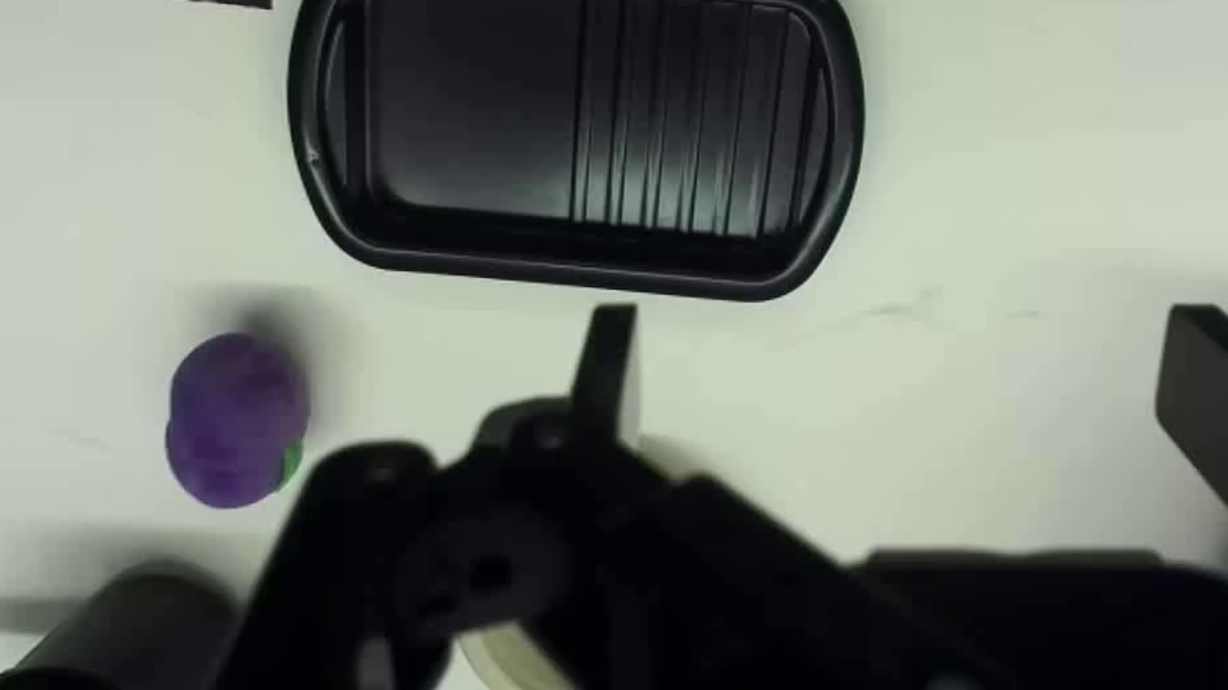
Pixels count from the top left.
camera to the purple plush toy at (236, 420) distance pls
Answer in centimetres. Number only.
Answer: 44.8
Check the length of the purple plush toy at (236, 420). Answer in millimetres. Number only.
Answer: 83
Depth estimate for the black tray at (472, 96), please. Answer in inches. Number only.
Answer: 18.0
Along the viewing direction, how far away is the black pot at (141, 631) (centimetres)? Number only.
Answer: 49.8
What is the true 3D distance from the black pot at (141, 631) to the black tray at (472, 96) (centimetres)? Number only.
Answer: 32.7
